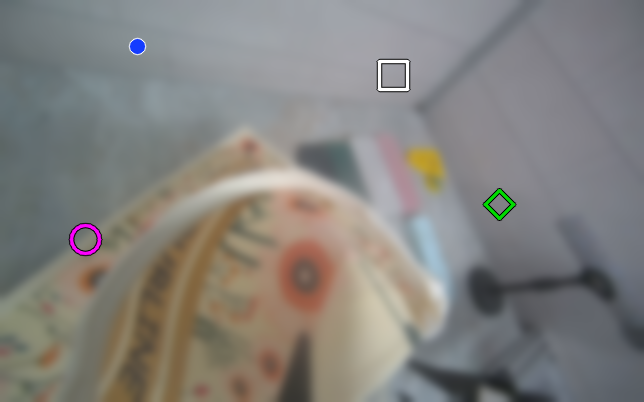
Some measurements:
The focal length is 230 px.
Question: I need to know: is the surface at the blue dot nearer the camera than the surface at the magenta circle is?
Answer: No

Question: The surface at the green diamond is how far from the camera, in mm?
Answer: 668 millimeters

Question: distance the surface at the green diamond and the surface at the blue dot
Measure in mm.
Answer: 940 millimeters

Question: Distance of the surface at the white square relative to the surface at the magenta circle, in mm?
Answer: 749 millimeters

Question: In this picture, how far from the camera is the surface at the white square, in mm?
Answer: 647 millimeters

